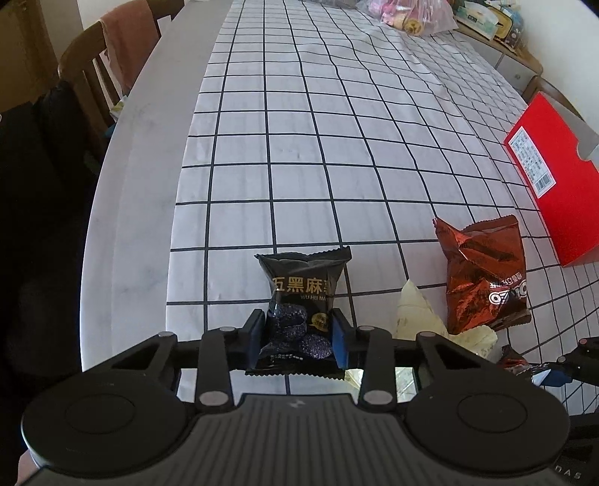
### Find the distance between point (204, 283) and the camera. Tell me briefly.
It's about 17.7 cm away.

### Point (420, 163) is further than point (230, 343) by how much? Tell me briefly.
It's 15.4 cm deeper.

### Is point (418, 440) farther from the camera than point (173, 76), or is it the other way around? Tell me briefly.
Point (173, 76), by depth.

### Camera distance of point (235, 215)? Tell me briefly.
Approximately 20.1 cm.

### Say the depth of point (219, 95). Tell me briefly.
26.5 cm, roughly.

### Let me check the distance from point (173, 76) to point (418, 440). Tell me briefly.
Somewhere around 39.4 cm.

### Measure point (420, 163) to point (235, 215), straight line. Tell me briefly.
approx 18.8 cm

